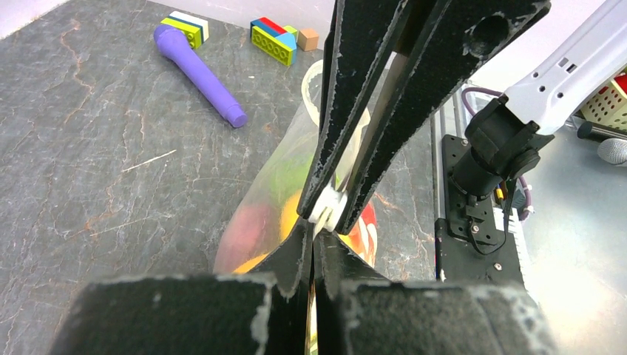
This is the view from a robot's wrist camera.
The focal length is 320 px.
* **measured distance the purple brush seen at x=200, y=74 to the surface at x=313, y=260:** 46.9 cm.
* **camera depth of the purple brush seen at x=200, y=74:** 48.6 cm.
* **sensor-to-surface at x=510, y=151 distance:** 37.4 cm.
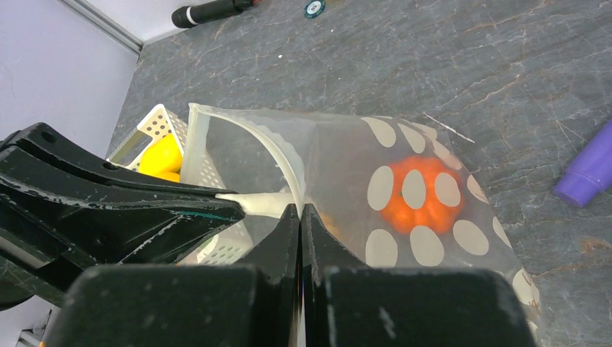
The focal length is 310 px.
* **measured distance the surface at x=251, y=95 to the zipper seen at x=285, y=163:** 42.5 cm.
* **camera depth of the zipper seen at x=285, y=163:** 14.0 cm.
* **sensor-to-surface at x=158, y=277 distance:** 3.4 cm.
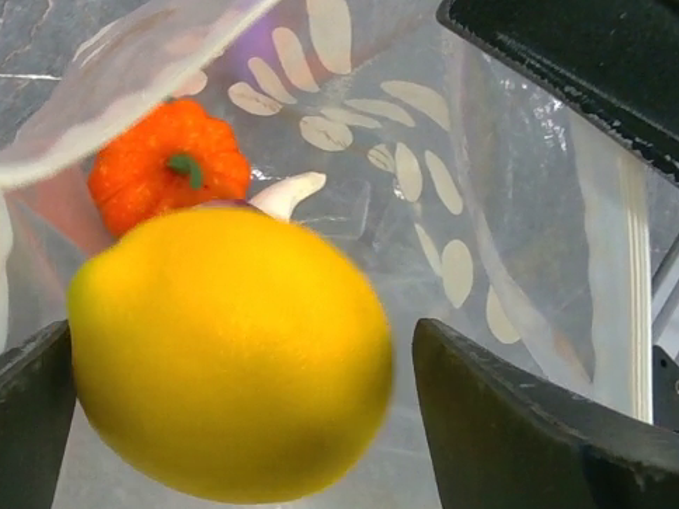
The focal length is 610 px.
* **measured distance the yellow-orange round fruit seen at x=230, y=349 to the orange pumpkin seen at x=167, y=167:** 18.8 cm.
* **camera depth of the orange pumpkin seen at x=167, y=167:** 28.8 cm.
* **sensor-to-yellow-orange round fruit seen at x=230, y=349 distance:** 12.1 cm.
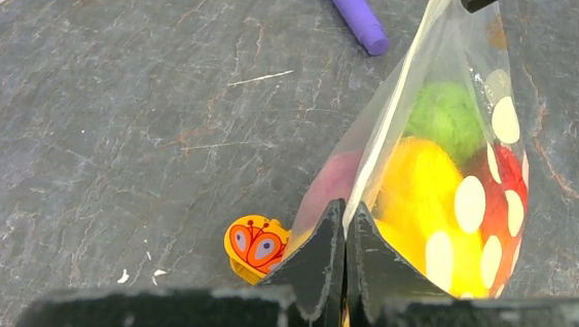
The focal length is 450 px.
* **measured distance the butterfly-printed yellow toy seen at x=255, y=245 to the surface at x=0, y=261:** 19.2 cm.
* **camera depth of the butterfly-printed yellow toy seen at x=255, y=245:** 32.6 cm.
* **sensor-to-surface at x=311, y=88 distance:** 46.0 cm.
